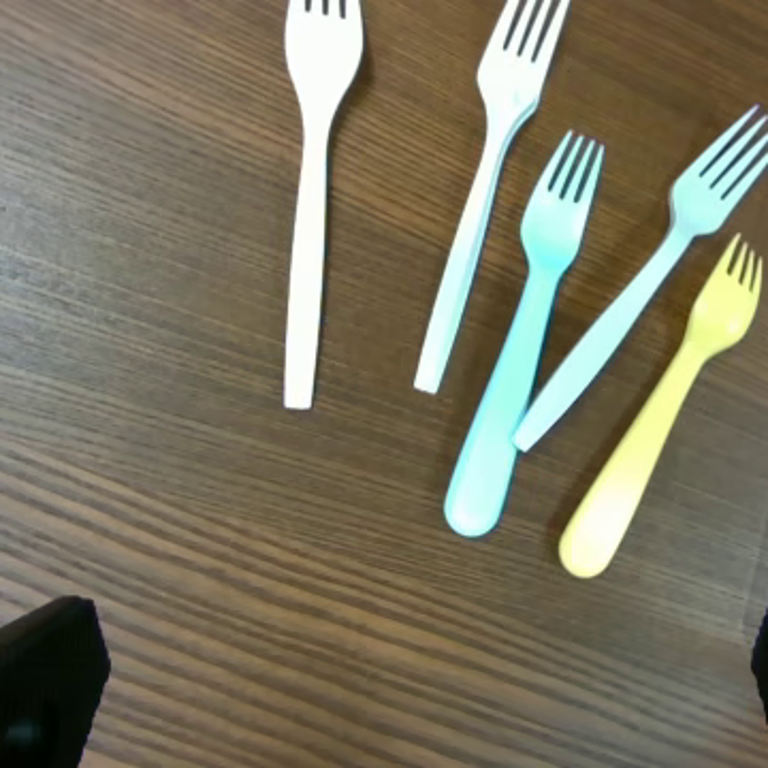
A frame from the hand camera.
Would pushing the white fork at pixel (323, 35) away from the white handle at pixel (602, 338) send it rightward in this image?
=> No
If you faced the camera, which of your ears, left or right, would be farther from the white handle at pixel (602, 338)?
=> Right
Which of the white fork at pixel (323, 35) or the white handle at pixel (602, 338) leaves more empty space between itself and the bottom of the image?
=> The white fork
